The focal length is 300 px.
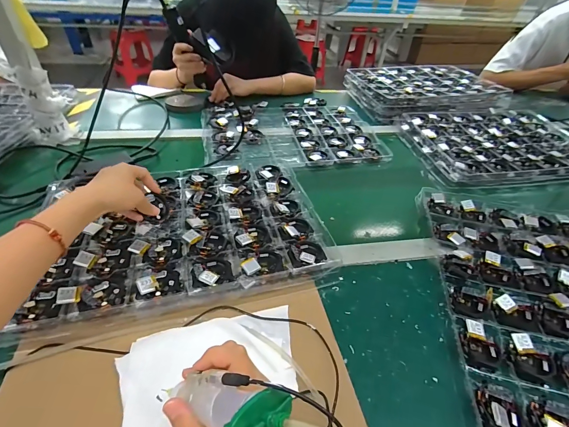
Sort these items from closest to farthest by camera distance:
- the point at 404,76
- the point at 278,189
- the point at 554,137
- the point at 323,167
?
the point at 278,189
the point at 323,167
the point at 554,137
the point at 404,76

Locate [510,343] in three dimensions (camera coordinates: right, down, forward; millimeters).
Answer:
(284, 163, 376)

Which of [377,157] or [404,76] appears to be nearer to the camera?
[377,157]

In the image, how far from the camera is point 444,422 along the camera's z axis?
1.058 ft

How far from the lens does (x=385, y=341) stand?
1.267ft

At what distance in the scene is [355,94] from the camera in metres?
1.006

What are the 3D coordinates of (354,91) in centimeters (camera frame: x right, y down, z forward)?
(23.8, -41.4, 101.3)

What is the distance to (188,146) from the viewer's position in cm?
74.0

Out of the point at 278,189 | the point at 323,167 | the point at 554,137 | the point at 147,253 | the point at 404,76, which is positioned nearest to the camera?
the point at 147,253

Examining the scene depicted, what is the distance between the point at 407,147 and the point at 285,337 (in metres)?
0.633

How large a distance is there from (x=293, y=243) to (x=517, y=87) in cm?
134.9

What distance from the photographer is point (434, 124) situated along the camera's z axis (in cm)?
83.6

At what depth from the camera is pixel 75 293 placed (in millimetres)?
362

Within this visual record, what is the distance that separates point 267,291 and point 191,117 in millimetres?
642

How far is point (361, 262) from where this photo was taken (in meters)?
0.482

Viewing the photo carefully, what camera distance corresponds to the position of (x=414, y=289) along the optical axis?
450mm

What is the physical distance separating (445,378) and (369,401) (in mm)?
99

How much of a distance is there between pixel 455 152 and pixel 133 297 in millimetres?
744

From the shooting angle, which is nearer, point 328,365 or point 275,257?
point 328,365

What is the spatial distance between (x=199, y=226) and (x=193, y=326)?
15.9cm

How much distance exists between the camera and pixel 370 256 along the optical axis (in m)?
0.489

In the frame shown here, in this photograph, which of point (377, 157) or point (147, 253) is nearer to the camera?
point (147, 253)

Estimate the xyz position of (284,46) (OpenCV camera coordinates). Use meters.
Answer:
(0.001, -0.532, 0.953)
